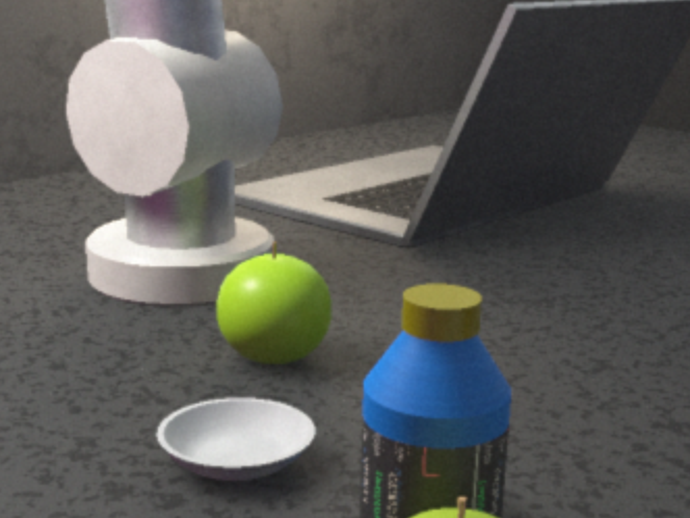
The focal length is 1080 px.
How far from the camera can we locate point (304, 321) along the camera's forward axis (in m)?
0.637

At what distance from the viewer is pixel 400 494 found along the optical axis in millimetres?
408

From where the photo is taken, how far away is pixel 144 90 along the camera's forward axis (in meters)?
0.727

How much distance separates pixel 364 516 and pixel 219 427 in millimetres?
153

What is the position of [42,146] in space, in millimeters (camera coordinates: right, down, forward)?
(-316, -117, 1144)

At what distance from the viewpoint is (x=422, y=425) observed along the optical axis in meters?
0.397

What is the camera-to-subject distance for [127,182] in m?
0.754

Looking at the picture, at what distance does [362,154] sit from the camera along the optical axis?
1308mm

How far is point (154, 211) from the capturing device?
0.771 m

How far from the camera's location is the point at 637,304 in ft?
2.597

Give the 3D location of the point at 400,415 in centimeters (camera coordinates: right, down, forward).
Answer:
(2.0, 5.8, 40.0)

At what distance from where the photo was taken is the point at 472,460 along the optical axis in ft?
1.321

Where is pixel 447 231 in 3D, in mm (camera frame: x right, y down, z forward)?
(91, -23, 956)
